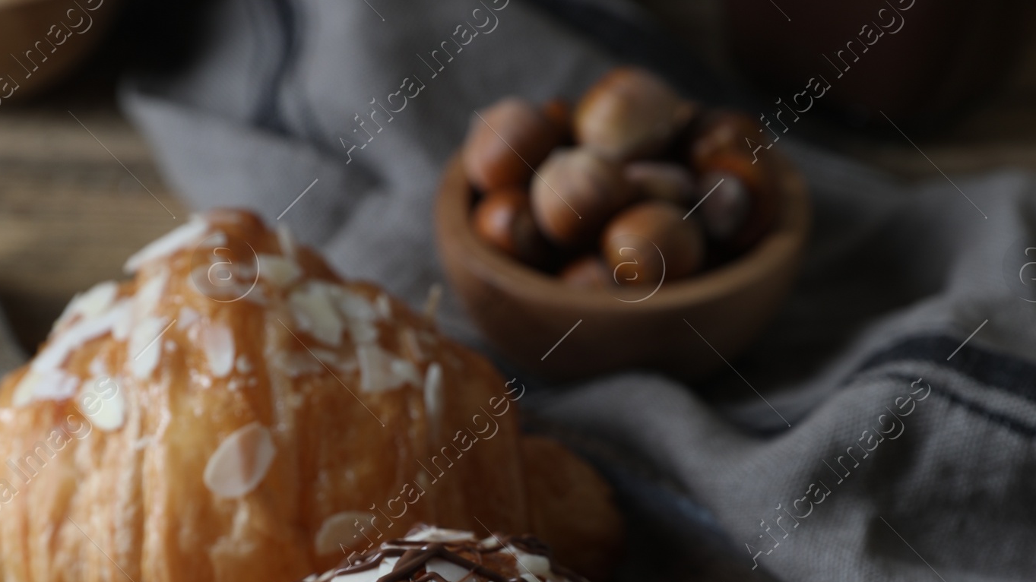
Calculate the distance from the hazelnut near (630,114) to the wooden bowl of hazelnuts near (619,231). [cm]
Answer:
~2.9 centimetres
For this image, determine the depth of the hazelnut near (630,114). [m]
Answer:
Roughly 0.587 metres from the viewpoint.
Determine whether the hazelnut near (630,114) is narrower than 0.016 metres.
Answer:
No
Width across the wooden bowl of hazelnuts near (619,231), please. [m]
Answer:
Around 0.083 metres across.
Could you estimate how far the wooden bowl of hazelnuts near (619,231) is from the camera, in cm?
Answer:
Roughly 57.8 centimetres from the viewpoint.
